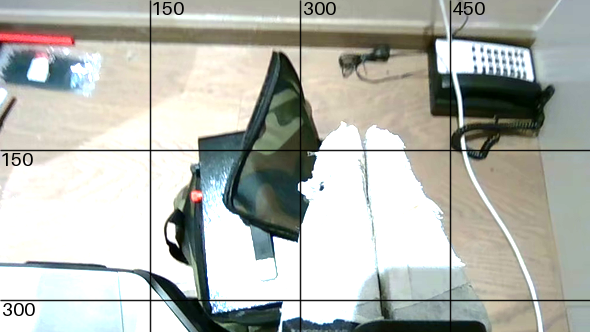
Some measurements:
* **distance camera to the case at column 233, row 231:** 21 inches
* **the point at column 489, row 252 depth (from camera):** 25 inches
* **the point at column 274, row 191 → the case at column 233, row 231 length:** 3 inches
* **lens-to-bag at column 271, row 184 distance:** 21 inches
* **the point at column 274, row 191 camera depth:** 21 inches
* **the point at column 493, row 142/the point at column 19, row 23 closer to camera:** the point at column 493, row 142
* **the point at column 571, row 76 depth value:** 24 inches
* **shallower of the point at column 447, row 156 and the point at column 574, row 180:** the point at column 574, row 180
